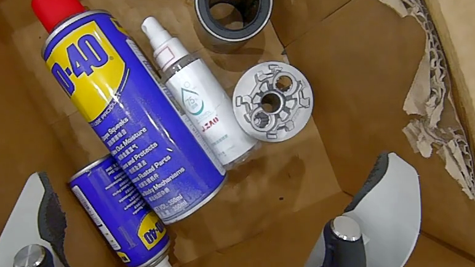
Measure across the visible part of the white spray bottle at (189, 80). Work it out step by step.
True span ≈ 13.8 cm
Edges: (145, 19), (245, 157)
Span in pixels = √((245 − 145)² + (157 − 19)²) = 170 px
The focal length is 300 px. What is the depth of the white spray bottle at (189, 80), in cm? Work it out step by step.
Depth = focal length × true span ÷ span in pixels = 300 × 13.8 ÷ 170 = 24.4 cm
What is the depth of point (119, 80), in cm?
20.4
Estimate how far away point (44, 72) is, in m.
0.27
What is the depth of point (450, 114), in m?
0.12
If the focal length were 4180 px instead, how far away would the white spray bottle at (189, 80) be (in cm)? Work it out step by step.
Depth = focal length × true span ÷ span in pixels = 4180 × 13.8 ÷ 170 = 339.3 cm
